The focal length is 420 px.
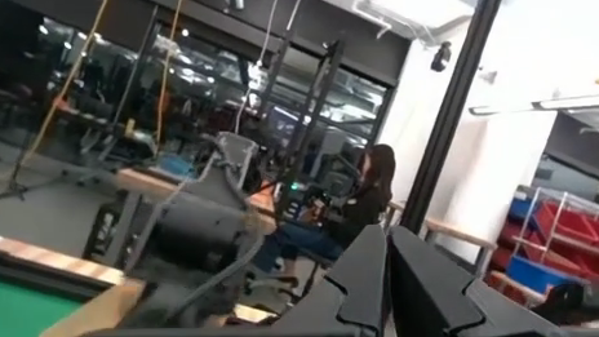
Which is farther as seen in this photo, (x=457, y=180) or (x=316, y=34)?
(x=316, y=34)

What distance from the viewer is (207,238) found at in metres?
0.340

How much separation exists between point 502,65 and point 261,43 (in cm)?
257.6

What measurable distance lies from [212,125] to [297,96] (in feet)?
3.204

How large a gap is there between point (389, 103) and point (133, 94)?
110.05 inches

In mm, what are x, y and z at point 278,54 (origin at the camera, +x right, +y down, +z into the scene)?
(-221, -1250, 4675)

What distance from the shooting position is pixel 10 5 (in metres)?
4.447

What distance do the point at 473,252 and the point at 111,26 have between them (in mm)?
4293

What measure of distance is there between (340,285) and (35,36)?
524.0cm

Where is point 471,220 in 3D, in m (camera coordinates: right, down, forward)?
(1.736, 0.520, 4.040)

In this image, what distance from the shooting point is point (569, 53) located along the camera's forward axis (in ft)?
11.638

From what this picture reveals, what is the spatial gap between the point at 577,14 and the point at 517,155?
56.29 inches

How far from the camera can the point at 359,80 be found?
16.164ft

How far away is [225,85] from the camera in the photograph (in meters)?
4.656

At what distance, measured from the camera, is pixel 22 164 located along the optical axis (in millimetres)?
4428

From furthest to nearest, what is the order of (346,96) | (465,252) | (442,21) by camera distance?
1. (346,96)
2. (442,21)
3. (465,252)

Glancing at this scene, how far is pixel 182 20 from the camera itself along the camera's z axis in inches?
180.23

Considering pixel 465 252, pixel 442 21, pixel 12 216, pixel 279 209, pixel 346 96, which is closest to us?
pixel 279 209

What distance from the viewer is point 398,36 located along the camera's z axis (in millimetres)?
4849

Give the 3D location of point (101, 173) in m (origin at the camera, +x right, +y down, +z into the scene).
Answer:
(-2.061, 0.055, 4.644)

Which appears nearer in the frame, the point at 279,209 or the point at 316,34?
the point at 279,209

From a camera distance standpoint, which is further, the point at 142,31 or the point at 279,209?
the point at 142,31

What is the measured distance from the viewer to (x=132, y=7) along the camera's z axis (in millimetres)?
4530
